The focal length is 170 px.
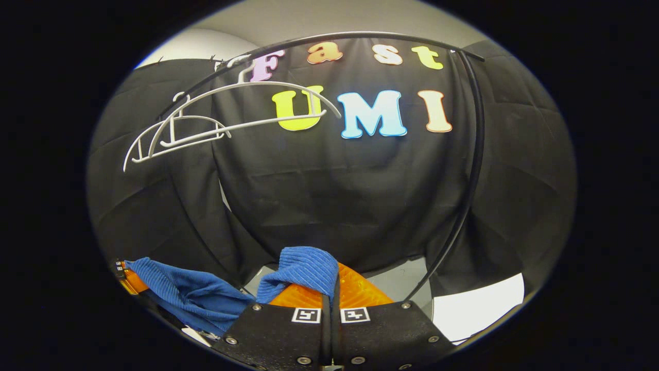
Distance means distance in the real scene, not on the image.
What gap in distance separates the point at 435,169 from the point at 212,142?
1.537 m

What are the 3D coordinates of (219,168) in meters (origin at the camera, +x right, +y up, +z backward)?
(-0.844, 0.179, -1.028)

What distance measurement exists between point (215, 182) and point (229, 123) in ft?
1.670

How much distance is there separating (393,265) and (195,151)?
71.12 inches

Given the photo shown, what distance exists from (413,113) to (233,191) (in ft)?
4.257

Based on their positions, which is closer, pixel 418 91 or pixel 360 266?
pixel 418 91

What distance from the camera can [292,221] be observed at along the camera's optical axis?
1.006 metres

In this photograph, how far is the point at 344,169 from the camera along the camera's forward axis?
34.07 inches

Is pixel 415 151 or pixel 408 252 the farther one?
pixel 408 252

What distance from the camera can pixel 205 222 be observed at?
2.945 feet

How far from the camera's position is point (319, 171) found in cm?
89.8

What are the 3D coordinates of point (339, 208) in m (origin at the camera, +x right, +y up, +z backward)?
(0.048, -0.119, -0.915)

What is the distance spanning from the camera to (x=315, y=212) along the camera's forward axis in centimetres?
95.6

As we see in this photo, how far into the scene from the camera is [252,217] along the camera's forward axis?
1089mm

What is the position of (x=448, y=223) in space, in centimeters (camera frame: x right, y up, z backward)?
(77.4, -25.5, -86.2)

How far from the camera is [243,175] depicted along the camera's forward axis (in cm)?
101.7

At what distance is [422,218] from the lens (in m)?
0.899

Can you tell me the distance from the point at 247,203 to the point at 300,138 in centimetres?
63.9

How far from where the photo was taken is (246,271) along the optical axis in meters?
1.085

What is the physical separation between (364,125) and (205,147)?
1.152 meters

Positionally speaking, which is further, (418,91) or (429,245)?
(429,245)
